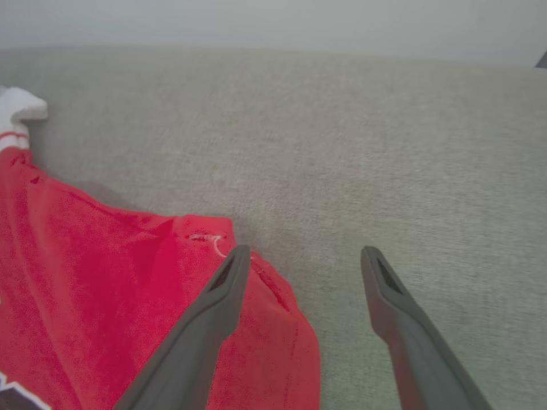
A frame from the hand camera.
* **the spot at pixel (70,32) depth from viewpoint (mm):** 510
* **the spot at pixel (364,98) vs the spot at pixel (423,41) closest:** spot at pixel (364,98)
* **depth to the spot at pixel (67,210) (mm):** 179
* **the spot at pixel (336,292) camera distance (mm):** 154
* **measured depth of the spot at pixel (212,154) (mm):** 209
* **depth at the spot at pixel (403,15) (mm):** 357
